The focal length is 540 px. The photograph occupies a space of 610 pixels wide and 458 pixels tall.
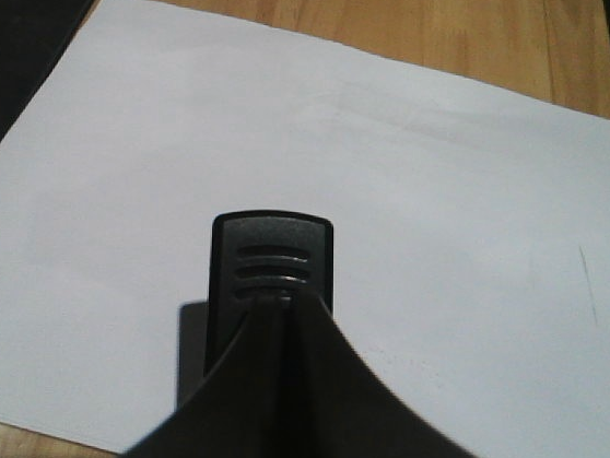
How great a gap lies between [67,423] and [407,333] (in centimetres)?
13.0

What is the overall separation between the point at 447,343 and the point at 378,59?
15.2cm

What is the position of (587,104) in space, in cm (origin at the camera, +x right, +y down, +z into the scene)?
(15.3, -6.8, 29.7)

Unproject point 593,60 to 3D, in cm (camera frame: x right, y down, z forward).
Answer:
(16.5, -9.7, 31.3)

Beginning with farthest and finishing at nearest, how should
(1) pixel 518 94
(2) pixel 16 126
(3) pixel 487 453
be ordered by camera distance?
(1) pixel 518 94 → (2) pixel 16 126 → (3) pixel 487 453

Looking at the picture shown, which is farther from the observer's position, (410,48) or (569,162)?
(410,48)

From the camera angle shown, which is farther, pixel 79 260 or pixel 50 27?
pixel 50 27

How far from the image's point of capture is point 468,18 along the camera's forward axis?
31.5cm

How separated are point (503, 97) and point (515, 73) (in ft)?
0.071

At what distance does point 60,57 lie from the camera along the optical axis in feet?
0.837

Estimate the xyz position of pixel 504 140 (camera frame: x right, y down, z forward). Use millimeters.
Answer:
(100, -45, 275)

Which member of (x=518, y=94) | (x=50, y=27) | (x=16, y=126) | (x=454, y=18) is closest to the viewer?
(x=16, y=126)

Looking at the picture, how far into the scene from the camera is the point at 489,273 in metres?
0.240

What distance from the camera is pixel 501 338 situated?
0.750 feet

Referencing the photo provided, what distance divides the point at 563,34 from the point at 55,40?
28.1 centimetres

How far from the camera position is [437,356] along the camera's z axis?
8.73 inches

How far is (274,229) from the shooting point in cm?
13.8

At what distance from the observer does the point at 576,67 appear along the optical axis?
12.15 inches

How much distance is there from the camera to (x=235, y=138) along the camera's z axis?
0.821 ft

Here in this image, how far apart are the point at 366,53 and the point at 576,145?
0.117m

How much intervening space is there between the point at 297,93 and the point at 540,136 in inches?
4.95

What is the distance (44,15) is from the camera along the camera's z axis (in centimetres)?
25.7

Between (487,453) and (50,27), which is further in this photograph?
(50,27)
